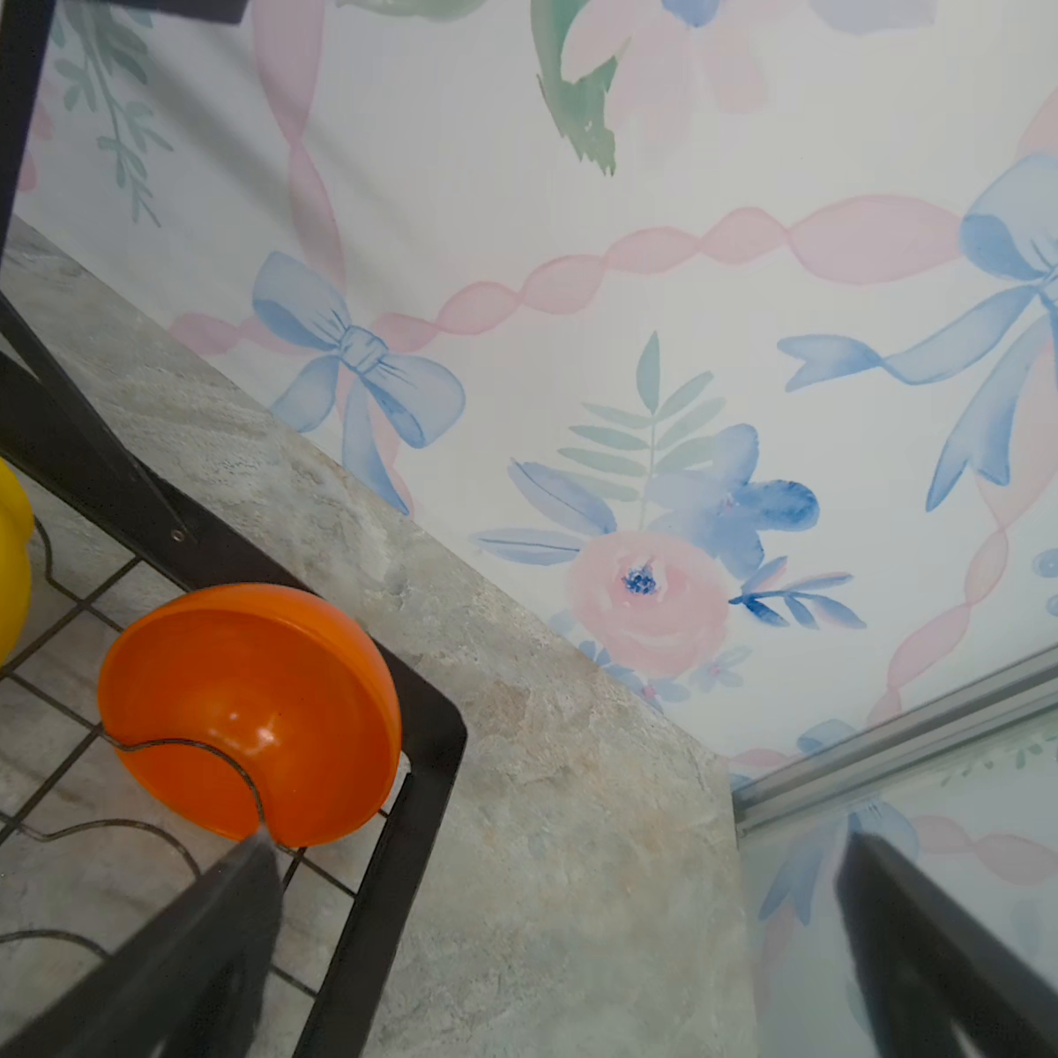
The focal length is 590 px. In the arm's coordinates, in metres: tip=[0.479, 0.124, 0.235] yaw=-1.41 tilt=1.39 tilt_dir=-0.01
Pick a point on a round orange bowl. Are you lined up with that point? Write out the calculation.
Round orange bowl: at (248, 698)
Going straight down, the gripper lands: below the image
Offset right in the image ≈ -0.024 m
Offset up in the image ≈ 0.103 m
Image right, in the arm's axes = (cos(yaw), sin(yaw)) = (cos(-1.41), sin(-1.41)) = (0.160, -0.987)
Image up, in the arm's axes = (-sin(yaw), cos(yaw)) = (0.987, 0.160)
Move = offset right × image right + offset up × image up = -0.024 × (0.160, -0.987) + 0.103 × (0.987, 0.160) = (0.098, 0.040) m
Target = tip + move = (0.479, 0.124) + (0.098, 0.040) = (0.577, 0.164) m
Distance to move = √(0.098² + 0.040²) = 0.106 m
Lined up (within 0.02 m)? 0.106 ≥ 0.02, so no
